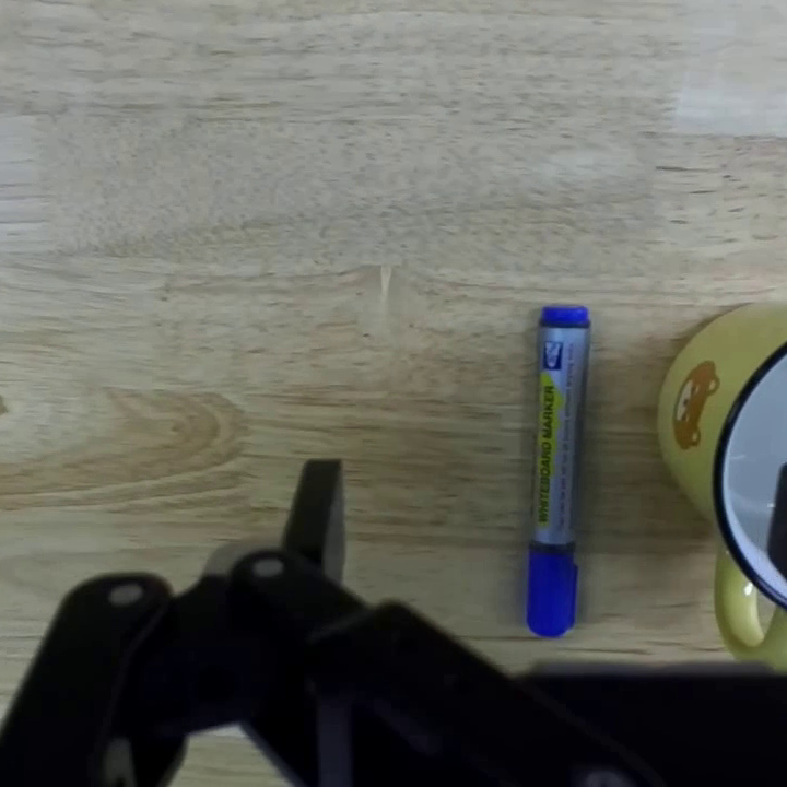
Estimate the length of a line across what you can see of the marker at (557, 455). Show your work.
Actual size ≈ 12.8 cm
Edge pixels: (549, 637), (565, 305)
Size in pixels = √((565 − 549)² + (637 − 305)²) = 332 px
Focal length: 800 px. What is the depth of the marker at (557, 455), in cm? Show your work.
Distance from the camera = focal length × actual size / size in pixels = 800 × 12.8 / 332 = 30.8 cm
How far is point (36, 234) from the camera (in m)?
0.303
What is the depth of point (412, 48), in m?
0.288
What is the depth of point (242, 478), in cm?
31.9
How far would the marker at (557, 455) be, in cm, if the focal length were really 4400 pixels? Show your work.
Distance from the camera = focal length × actual size / size in pixels = 4400 × 12.8 / 332 = 169.6 cm
